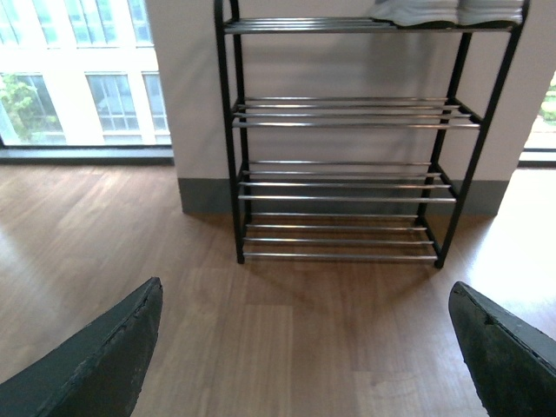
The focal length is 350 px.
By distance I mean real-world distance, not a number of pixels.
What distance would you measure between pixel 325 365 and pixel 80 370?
0.64 m

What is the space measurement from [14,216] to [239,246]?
773 mm

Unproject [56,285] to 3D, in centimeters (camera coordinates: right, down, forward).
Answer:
(-52.3, 17.2, 81.0)

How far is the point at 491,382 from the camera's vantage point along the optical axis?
0.08 meters

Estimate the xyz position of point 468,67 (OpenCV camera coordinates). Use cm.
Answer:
(42.5, -32.5, 76.6)

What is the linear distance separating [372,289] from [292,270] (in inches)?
7.54

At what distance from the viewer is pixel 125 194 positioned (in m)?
1.19

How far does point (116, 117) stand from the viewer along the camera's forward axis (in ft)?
4.63

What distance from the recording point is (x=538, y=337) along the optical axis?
75mm

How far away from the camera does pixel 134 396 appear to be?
8.3 cm

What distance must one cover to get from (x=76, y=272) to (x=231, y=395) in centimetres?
52.0

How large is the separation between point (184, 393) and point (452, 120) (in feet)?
2.60

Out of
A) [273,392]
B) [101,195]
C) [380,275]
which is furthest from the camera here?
[101,195]

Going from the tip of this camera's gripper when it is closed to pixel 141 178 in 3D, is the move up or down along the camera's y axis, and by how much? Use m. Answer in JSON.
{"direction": "up", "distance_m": 0.150}

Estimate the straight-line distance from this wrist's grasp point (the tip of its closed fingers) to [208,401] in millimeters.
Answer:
579

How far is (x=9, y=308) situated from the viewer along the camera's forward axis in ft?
2.46

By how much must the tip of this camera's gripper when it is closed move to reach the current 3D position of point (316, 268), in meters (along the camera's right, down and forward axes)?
(0.086, 0.113, 0.747)

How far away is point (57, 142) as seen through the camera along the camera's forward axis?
147.4cm

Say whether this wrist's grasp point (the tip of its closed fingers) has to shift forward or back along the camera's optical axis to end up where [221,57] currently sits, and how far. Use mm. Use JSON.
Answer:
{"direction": "forward", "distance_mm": 491}

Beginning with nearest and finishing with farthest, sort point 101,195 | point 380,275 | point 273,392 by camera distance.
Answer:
point 273,392
point 380,275
point 101,195

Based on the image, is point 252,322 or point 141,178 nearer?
point 252,322

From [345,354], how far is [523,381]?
0.63 meters

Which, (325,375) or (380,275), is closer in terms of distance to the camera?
(325,375)

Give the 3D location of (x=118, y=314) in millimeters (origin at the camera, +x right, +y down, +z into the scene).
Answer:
(-37, 24, 79)

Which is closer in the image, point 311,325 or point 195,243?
point 311,325

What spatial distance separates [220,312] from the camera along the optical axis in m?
0.74

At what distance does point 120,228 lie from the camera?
3.314ft
